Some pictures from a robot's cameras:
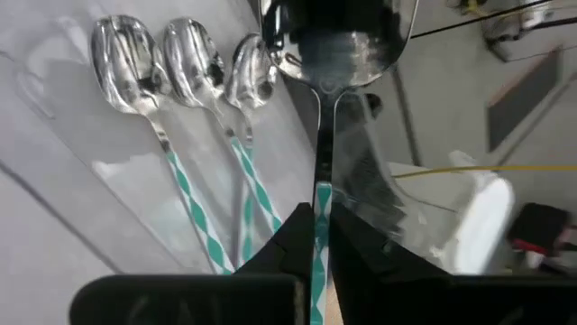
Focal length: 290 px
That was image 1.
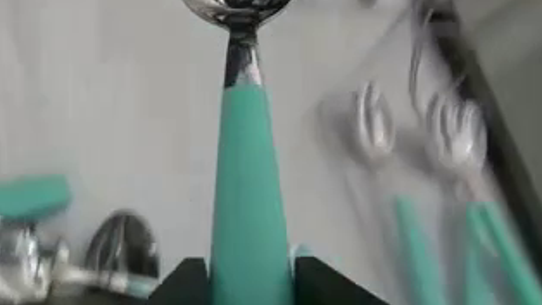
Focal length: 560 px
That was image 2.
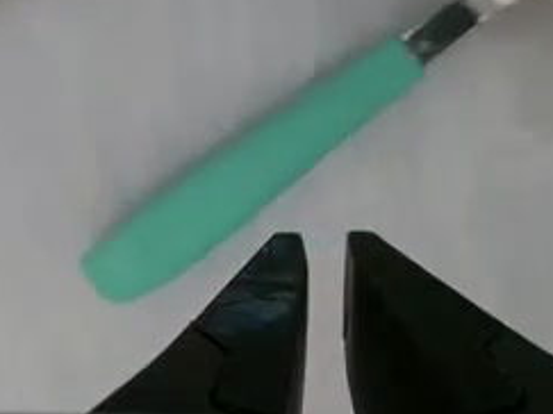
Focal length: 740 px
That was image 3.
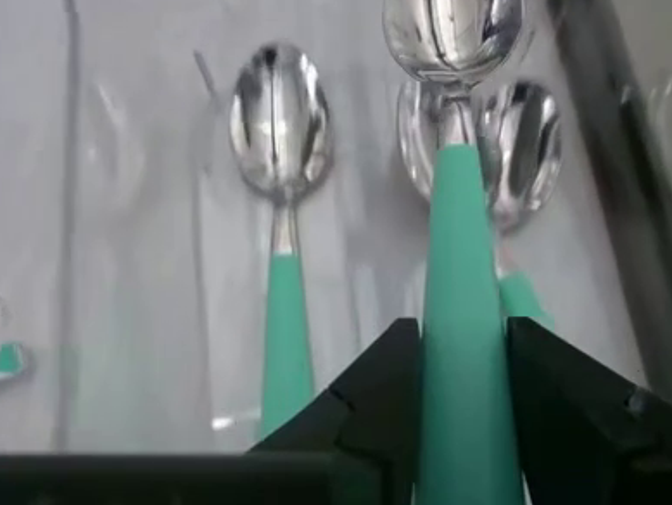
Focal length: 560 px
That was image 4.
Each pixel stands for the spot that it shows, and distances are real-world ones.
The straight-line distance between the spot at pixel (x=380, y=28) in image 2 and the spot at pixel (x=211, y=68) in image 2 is 177 mm.
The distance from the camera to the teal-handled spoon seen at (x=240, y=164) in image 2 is 111 mm.
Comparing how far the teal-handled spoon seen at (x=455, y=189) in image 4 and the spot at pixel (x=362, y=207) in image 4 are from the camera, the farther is the spot at pixel (x=362, y=207) in image 4.
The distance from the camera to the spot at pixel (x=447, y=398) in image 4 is 88 mm.
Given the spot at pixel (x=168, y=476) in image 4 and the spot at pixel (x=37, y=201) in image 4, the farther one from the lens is the spot at pixel (x=37, y=201) in image 4.
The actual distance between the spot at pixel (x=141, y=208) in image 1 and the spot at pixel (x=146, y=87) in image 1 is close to 84 mm.
